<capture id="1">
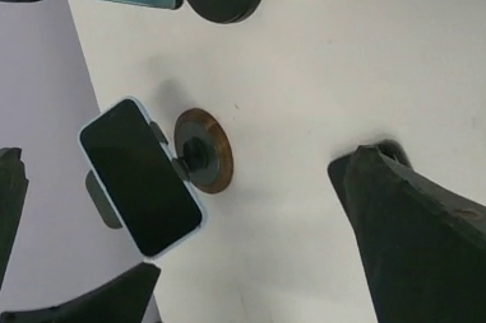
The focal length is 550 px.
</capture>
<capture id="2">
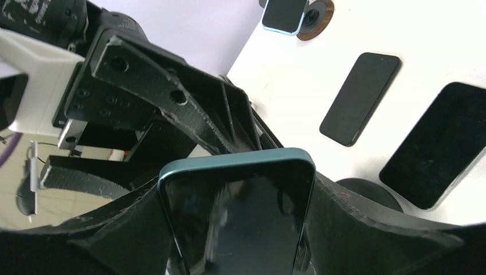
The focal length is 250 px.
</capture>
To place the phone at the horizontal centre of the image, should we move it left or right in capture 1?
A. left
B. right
B.
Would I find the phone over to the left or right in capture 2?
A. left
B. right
B.
